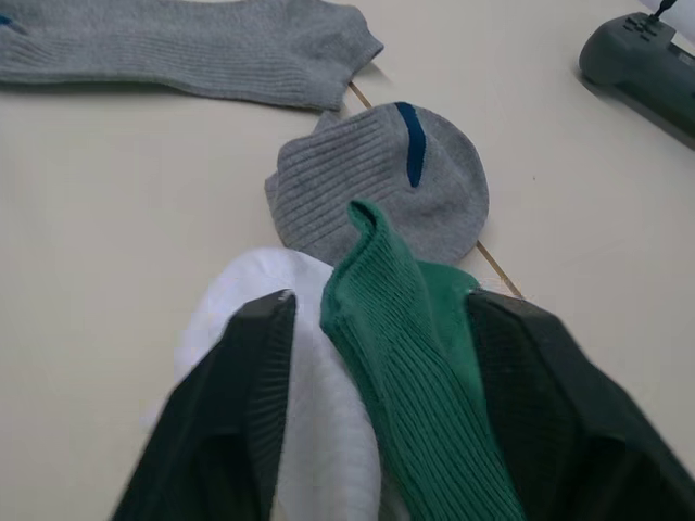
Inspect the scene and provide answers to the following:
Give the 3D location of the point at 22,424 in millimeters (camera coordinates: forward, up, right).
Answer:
(118, -47, -91)

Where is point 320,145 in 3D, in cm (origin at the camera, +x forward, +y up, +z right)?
(16.3, 4.3, -1.0)

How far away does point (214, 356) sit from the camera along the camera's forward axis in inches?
2.68

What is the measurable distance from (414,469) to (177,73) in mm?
193

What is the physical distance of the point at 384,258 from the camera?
0.370 feet

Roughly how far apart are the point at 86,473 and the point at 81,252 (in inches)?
2.83

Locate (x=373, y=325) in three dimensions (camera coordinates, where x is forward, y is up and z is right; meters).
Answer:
(0.105, -0.017, 0.006)

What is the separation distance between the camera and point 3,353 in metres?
0.12

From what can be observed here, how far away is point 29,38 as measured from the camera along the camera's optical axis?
0.590 ft

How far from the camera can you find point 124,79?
0.18 metres

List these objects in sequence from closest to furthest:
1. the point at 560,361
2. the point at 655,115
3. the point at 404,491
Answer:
the point at 560,361 → the point at 404,491 → the point at 655,115

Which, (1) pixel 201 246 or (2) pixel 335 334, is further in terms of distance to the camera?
(1) pixel 201 246

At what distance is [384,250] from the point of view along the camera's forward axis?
0.11 metres

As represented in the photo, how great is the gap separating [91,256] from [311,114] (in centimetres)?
12.2

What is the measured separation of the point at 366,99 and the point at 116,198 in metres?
0.14

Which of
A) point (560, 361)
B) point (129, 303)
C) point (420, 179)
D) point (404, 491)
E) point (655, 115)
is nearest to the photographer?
point (560, 361)

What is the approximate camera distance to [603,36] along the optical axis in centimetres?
28.8

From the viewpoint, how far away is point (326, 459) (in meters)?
0.10

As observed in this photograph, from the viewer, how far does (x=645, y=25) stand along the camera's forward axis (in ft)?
0.99

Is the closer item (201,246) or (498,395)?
(498,395)

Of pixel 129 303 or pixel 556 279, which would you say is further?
pixel 556 279

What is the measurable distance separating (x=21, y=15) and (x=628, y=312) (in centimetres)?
31.4

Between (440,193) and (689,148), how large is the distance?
24.3 cm
